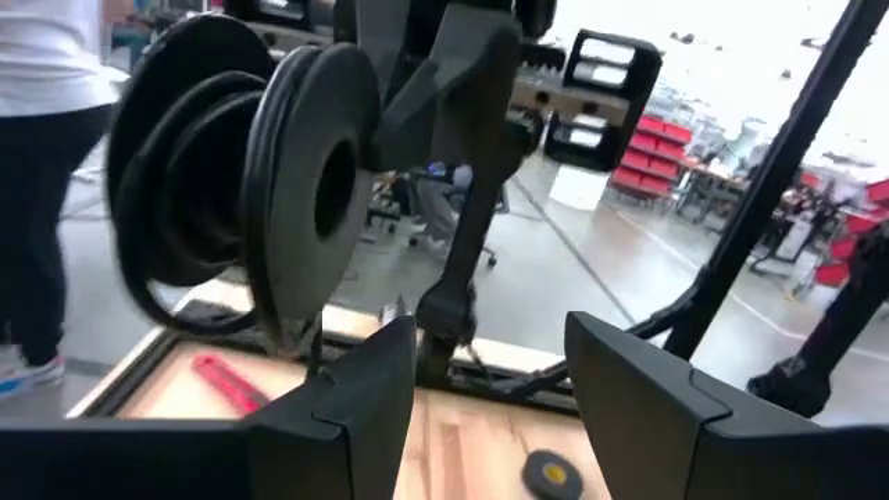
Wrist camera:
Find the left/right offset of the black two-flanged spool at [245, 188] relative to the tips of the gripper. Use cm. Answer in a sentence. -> Centering the tool tip on the black two-flanged spool at [245, 188] calls for a sideways translation of 4.8 centimeters left.
